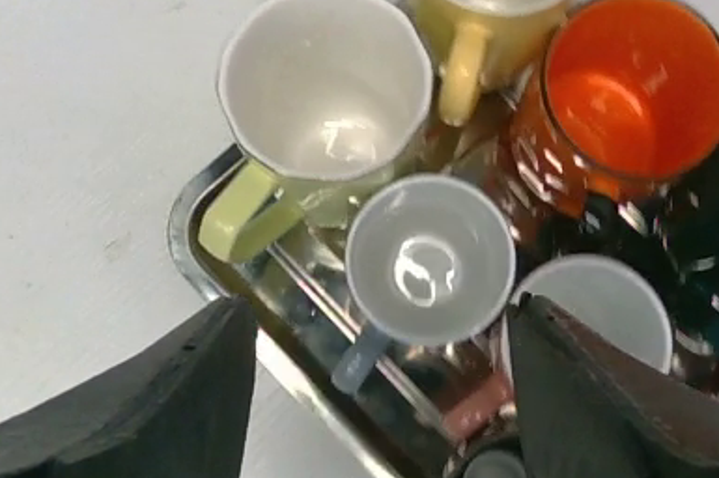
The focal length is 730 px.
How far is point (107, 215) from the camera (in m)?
0.38
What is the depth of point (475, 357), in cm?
36.4
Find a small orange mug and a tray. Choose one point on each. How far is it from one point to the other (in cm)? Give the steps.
Small orange mug: pixel (630, 101), depth ≈ 39.3 cm
Tray: pixel (426, 400), depth ≈ 36.2 cm
Difference in the image plane ≈ 19.0 cm
Depth difference = 39.3 − 36.2 = 3.1 cm
Distance = √(difference in the image plane² + depth difference²) = √(19.0² + 3.1²) = 19.3 cm
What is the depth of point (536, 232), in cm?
38.2
